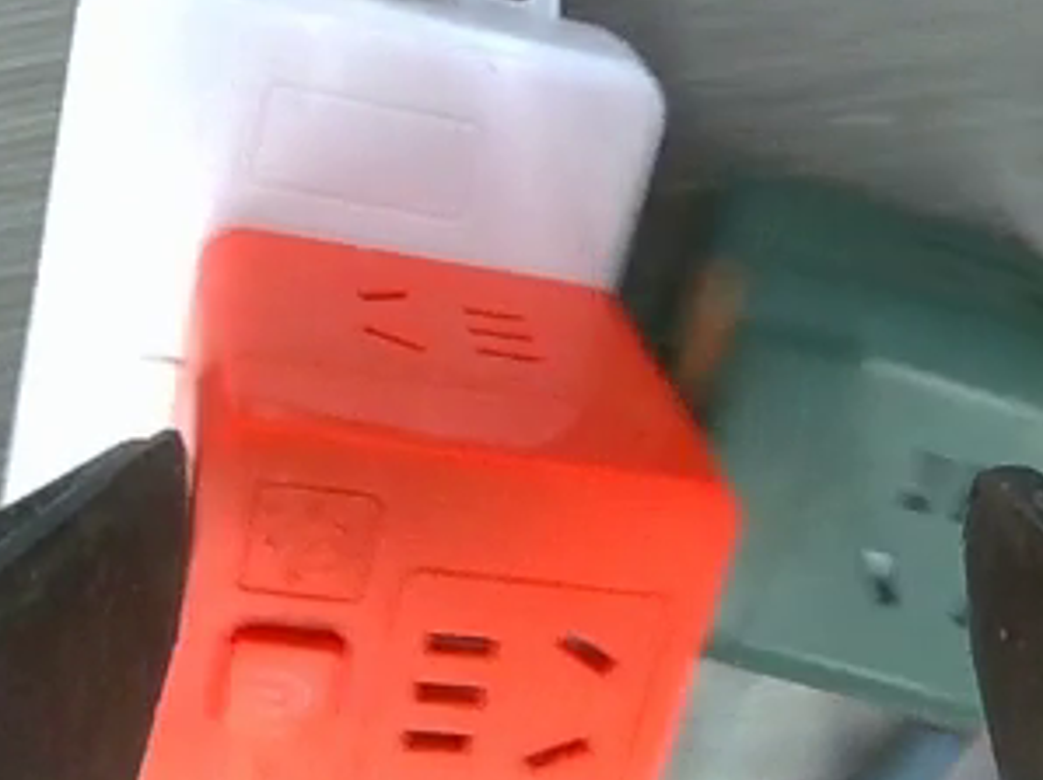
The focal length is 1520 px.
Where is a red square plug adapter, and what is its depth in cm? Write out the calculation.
Location: (467, 515)
Endpoints: (194, 555), (708, 618)
Size in pixels = √((708 − 194)² + (618 − 555)²) = 518 px
Physical size ≈ 5.4 cm
Distance from the camera = focal length × physical size ÷ size in pixels = 1520 × 5.4 ÷ 518 = 15.8 cm
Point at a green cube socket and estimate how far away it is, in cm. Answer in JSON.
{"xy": [897, 351], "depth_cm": 18.8}
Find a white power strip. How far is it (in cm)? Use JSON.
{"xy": [414, 124], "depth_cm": 19.0}
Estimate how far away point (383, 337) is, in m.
0.172
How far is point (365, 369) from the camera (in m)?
0.163
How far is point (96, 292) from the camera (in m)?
0.191
